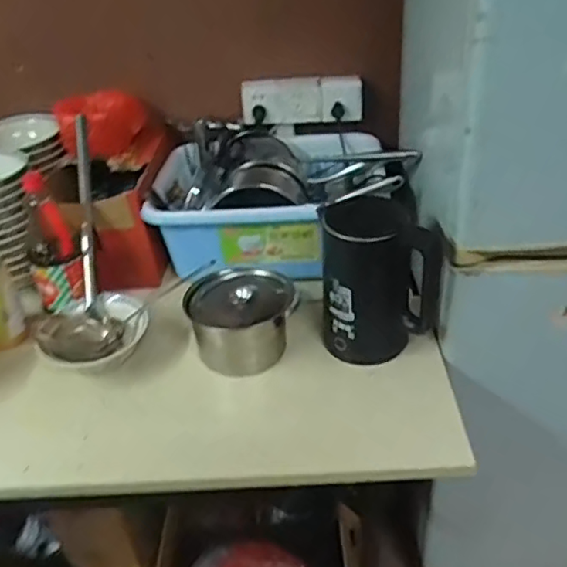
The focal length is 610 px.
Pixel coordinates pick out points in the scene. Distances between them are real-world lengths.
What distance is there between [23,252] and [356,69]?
758mm

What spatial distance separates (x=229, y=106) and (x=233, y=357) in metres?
0.803

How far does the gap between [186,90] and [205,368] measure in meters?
0.844

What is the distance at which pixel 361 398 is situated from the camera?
0.980m

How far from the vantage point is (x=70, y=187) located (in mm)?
1257

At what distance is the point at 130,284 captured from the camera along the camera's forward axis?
4.225 feet

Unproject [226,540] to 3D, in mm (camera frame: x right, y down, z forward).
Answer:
(-122, 550, 1301)

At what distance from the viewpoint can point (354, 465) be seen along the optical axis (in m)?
0.955

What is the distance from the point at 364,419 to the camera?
97.3cm

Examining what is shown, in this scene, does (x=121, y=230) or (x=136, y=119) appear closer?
(x=121, y=230)

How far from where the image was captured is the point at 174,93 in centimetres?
157.8

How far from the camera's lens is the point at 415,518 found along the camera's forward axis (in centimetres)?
124.3

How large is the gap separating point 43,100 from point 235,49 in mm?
594

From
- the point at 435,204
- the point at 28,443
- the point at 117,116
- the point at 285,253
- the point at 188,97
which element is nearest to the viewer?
the point at 28,443

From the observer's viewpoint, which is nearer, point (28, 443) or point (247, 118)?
point (28, 443)

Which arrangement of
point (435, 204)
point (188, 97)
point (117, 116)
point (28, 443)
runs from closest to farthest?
1. point (28, 443)
2. point (435, 204)
3. point (117, 116)
4. point (188, 97)

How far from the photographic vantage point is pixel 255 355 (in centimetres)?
100.3

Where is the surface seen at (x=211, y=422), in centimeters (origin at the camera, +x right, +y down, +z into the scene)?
(-11.7, 22.5, 98.7)

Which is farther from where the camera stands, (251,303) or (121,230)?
(121,230)

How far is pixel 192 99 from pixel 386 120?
1.734 feet

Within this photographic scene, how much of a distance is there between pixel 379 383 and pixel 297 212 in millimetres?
349

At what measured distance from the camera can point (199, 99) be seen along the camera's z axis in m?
1.577

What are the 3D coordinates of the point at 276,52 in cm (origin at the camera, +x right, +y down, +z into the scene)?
(-1.5, -51.6, 135.5)
